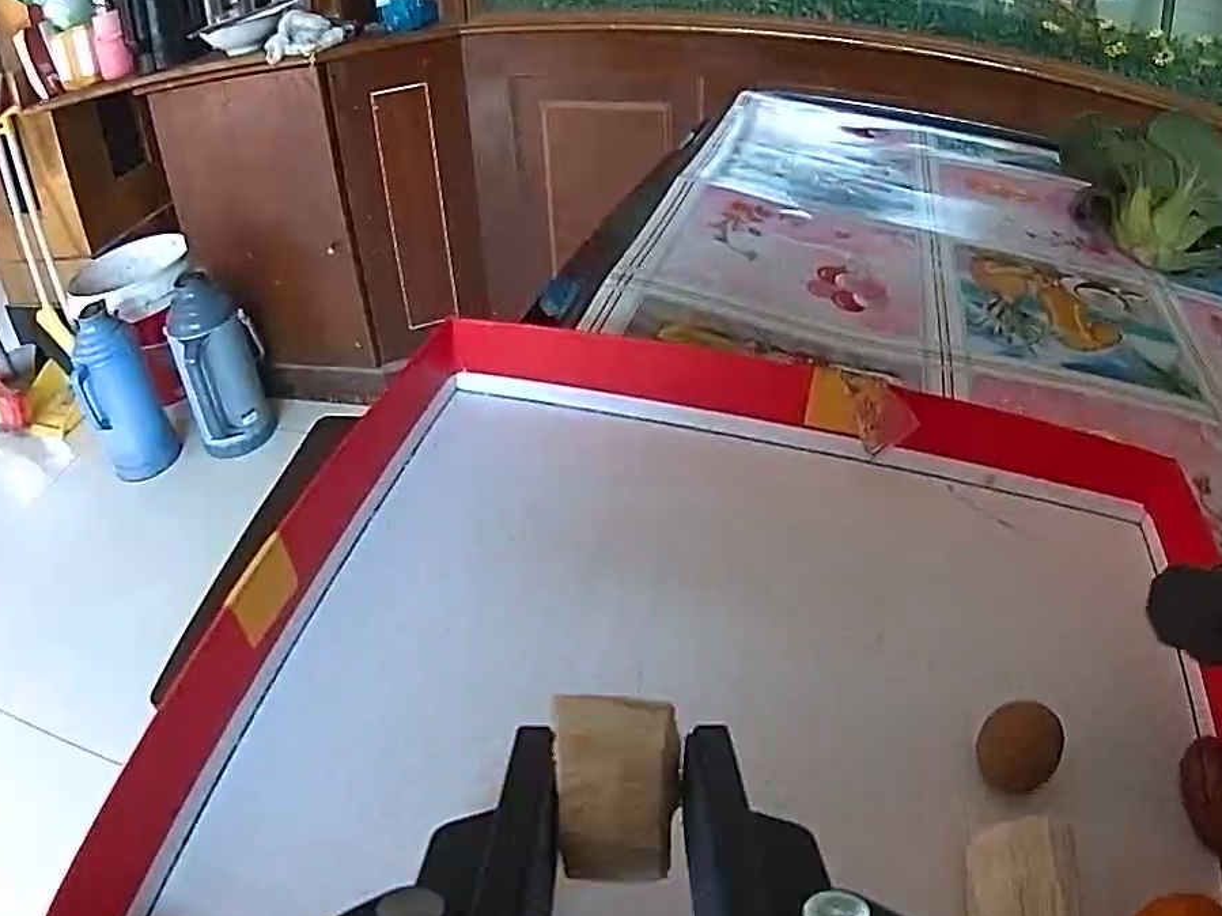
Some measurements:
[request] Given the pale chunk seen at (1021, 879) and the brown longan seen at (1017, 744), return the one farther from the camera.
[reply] the brown longan
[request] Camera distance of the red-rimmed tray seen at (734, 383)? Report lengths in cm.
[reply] 26.6 centimetres
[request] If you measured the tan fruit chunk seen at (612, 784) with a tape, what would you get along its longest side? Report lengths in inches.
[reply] 1.0 inches
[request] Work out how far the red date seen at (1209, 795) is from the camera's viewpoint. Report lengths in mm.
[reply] 164 millimetres
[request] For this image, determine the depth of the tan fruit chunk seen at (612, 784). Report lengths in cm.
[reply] 10.2 centimetres
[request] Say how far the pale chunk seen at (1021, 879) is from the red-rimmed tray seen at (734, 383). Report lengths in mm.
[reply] 176 millimetres
